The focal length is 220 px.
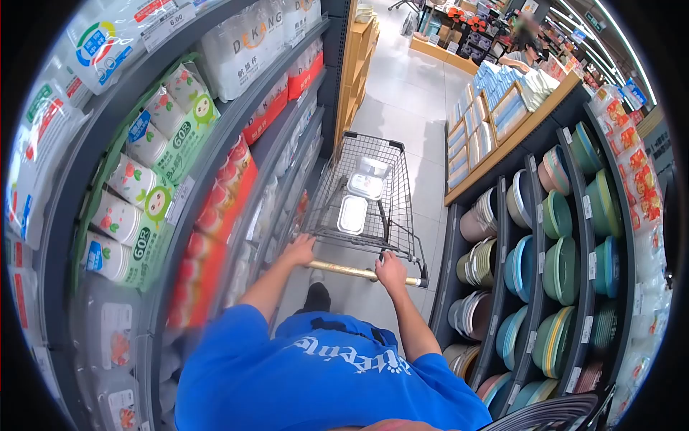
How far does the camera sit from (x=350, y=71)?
106.5cm

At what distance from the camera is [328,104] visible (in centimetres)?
123.9

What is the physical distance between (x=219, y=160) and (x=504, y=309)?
1.559m

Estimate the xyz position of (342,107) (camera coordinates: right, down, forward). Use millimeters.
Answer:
(2, -772, 1324)

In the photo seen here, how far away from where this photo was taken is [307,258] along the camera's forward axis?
0.674 m

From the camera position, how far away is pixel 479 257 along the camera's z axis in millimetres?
1268

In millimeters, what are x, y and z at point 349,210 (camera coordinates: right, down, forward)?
(41, -75, 1269)

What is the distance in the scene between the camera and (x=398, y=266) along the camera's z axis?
70.5 centimetres

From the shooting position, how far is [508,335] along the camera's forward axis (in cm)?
79.3

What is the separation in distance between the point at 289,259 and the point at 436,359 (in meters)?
0.472

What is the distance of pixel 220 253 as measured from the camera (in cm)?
58.7

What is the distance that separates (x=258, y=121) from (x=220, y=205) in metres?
0.355

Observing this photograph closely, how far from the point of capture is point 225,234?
1.974 feet

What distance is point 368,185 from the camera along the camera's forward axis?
132.7 cm

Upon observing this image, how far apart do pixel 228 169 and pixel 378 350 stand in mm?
584

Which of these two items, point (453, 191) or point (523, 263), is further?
point (453, 191)

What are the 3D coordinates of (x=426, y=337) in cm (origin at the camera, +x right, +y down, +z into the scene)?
(20.7, 28.2, 46.9)

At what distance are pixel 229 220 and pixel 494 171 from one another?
5.338 feet

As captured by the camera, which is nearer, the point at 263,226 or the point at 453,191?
the point at 263,226

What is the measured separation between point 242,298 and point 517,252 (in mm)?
1268
